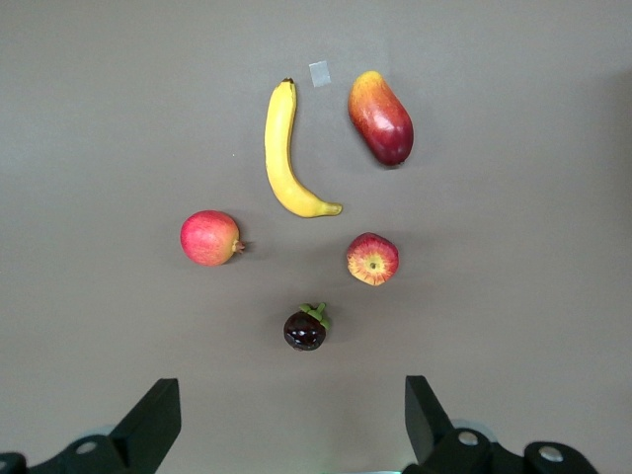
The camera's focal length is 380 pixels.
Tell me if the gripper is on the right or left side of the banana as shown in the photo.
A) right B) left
A)
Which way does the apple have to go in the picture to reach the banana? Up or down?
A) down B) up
B)
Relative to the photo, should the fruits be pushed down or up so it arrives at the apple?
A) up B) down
A)
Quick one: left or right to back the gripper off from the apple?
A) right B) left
B)
